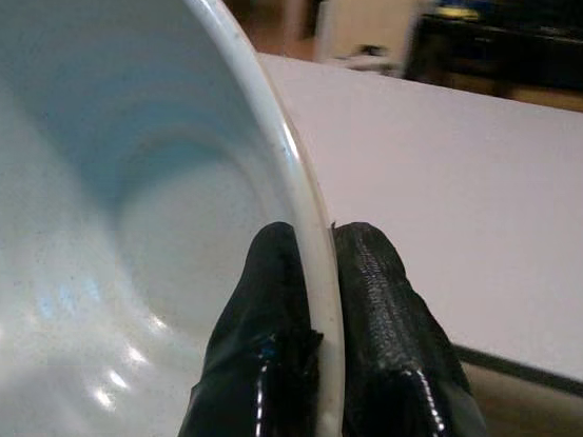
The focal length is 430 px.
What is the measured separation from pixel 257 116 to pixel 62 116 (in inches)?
3.48

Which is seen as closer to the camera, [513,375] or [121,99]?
[121,99]

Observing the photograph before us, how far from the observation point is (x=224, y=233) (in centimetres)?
11.3

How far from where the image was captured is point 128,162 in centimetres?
12.5

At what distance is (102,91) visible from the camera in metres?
0.111

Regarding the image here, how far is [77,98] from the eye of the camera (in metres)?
0.116

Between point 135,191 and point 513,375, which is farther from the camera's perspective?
point 513,375

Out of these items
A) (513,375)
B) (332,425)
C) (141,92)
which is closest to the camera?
(332,425)

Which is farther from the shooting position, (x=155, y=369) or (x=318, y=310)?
(x=155, y=369)

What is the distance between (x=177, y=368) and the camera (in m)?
0.130

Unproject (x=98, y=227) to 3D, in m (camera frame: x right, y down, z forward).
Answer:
(-0.062, 0.003, 0.137)

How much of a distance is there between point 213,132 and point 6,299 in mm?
97

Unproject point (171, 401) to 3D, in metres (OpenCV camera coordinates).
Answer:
(-0.036, 0.055, 0.128)

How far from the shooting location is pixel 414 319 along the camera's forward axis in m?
0.062

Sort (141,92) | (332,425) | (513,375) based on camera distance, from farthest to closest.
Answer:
(513,375) > (141,92) > (332,425)

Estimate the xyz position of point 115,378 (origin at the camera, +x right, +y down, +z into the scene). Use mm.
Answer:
(-56, 51, 135)

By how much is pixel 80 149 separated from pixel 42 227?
0.032 meters

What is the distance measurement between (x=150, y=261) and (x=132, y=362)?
33 mm

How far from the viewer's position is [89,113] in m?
0.118

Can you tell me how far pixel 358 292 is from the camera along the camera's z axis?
6.6cm

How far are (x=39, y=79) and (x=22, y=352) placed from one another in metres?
0.087

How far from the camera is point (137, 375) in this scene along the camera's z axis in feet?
0.438
